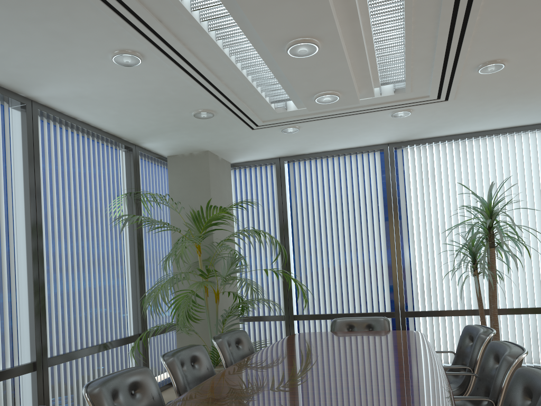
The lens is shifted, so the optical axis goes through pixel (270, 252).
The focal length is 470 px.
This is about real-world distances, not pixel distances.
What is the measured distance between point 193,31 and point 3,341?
112 inches

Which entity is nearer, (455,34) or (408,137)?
(455,34)

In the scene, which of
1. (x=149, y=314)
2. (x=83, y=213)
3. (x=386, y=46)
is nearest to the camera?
(x=386, y=46)

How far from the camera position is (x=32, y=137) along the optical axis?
4.04 m

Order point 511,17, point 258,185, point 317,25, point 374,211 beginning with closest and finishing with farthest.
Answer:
point 317,25, point 511,17, point 374,211, point 258,185

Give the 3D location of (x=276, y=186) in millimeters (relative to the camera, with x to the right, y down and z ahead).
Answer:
(89, -957, 6787)

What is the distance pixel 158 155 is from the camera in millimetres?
6138

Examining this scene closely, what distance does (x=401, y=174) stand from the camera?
20.7ft

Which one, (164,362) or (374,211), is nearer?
(164,362)

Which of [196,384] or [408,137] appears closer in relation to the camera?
[196,384]

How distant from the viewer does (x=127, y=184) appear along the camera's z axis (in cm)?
556

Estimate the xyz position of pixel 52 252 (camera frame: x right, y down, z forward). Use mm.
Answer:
(-2035, -2, 4340)

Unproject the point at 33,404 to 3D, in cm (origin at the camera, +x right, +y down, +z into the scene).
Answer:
(-199, 128, 391)

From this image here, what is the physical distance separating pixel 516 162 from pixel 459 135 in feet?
2.63

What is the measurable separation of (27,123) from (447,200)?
493 cm

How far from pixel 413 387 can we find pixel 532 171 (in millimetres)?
4551

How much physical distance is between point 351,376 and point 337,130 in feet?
11.4

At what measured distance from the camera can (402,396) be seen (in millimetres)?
2374

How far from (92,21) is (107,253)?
9.18ft

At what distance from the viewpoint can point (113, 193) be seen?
5373mm

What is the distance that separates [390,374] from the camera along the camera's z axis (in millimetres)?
2864

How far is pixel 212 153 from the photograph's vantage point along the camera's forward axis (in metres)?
6.21

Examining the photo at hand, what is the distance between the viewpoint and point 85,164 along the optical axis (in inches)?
191
